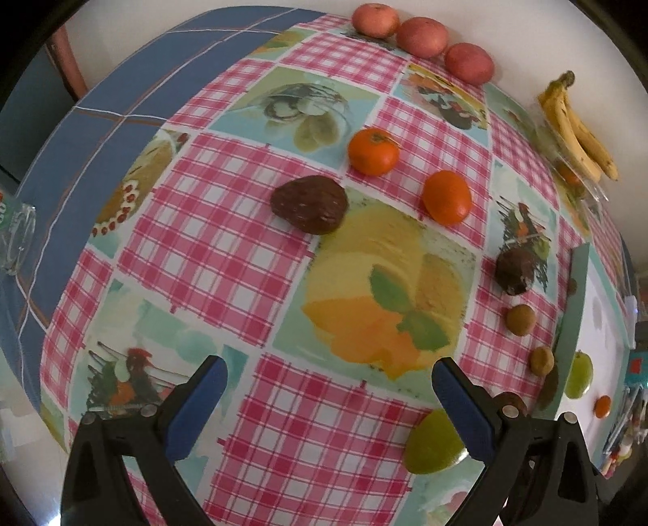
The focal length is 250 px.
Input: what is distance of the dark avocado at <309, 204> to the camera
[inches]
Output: 5.0 inches
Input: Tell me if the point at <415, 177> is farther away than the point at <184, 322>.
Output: yes
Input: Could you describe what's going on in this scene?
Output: A robot gripper with two dark jaws reaches over a table covered with a pink and white checkered cloth printed with food pictures. Various fruits are scattered around, including orange citrus fruits, bananas, reddish round fruits and a dark, wrinkled one. A pale tray with a few more fruits sits on the right side.
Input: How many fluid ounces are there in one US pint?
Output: There are 16 US fluid ounces in one US pint.
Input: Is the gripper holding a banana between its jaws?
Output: No, the bananas are lying at the far side of the table, away from the jaws.
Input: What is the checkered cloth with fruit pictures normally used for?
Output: Covering and protecting a table
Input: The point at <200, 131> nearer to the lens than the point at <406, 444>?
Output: no
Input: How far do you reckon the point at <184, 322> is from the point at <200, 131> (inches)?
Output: 5.9 inches
